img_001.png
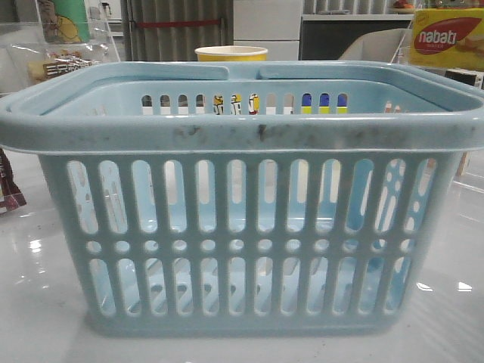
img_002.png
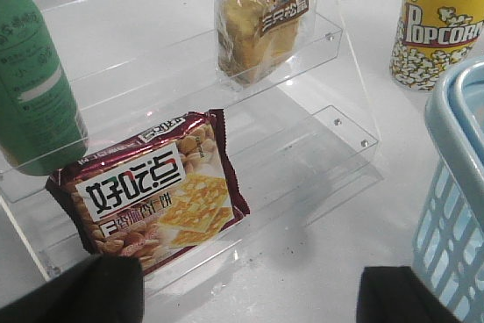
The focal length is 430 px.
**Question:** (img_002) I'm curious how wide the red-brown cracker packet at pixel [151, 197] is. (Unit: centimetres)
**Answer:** about 13.8 cm

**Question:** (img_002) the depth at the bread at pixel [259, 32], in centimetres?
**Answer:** about 37.5 cm

